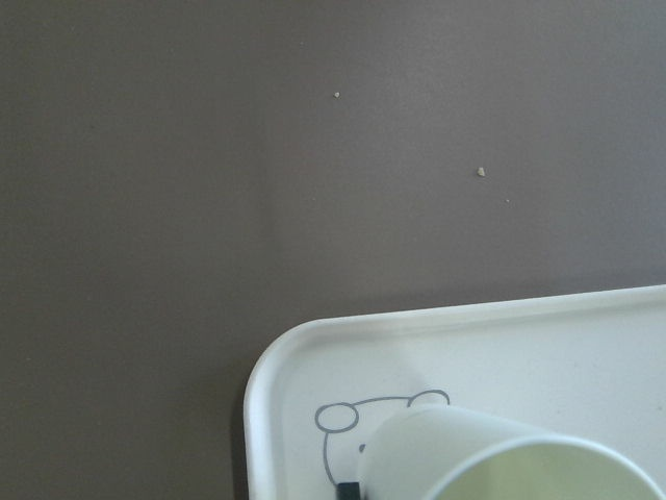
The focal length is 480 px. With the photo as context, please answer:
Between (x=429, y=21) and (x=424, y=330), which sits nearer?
(x=424, y=330)

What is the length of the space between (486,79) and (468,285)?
4.05 inches

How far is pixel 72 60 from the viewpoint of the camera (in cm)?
20.7

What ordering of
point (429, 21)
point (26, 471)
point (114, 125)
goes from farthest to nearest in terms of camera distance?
point (429, 21) > point (114, 125) > point (26, 471)

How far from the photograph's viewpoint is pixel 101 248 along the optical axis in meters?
0.196

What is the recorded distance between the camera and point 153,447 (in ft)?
0.609

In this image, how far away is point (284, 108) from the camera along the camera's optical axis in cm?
21.8

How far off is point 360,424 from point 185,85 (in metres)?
0.163

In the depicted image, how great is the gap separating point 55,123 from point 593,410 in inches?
10.33

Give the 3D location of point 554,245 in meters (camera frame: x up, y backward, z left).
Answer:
(0.004, -0.227, -0.103)

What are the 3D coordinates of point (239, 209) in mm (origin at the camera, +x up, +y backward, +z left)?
(18, -207, 40)

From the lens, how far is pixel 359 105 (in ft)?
0.737

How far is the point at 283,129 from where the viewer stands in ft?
0.710

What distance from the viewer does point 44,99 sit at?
0.203 m

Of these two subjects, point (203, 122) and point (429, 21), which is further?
point (429, 21)

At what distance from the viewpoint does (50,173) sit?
0.649 feet

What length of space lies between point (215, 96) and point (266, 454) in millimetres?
152

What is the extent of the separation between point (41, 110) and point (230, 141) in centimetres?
7.9

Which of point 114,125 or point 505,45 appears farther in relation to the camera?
point 505,45

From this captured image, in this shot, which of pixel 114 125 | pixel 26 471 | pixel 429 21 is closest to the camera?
pixel 26 471

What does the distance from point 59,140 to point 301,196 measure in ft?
0.337

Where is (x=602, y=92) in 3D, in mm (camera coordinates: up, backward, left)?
(82, -246, -137)

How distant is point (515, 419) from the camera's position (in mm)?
206
